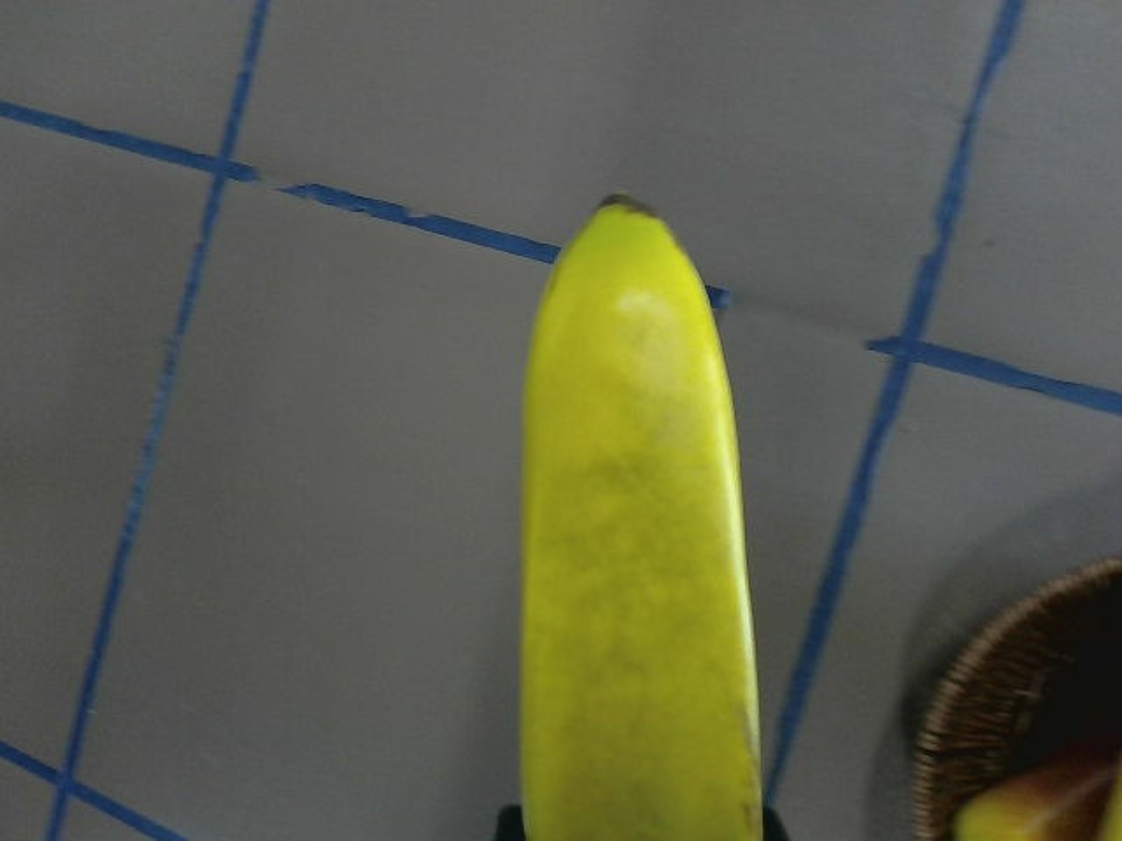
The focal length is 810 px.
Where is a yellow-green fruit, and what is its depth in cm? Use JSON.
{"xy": [640, 736], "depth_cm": 11.3}
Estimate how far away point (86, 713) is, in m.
0.506
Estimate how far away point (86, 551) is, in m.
0.507
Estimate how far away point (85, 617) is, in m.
0.507
